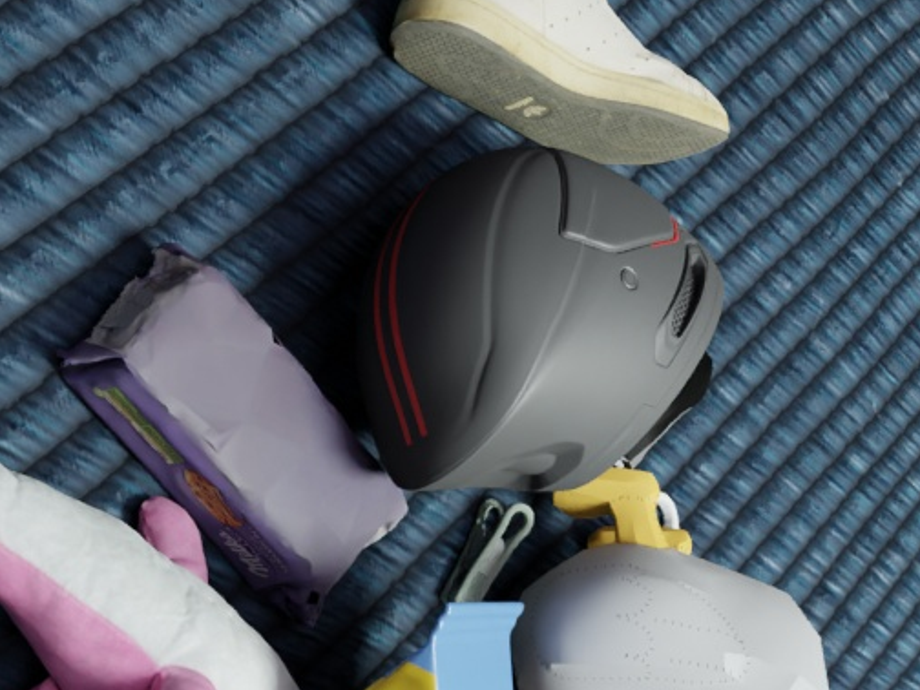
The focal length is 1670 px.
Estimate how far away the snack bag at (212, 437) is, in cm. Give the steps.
Edge pixels: (115, 298), (353, 564)
Actual size ~ 18.9 cm
Apparent size = sqrt((353 - 115)**2 + (564 - 298)**2) = 357 px
Distance from the camera = focal length * actual size / apparent size = 1670 * 18.9 / 357 = 88.4 cm
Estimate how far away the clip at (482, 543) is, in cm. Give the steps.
Edge pixels: (513, 502), (471, 602)
Actual size ~ 6.6 cm
Apparent size = sqrt((513 - 471)**2 + (602 - 502)**2) = 108 px
Distance from the camera = focal length * actual size / apparent size = 1670 * 6.6 / 108 = 102.1 cm
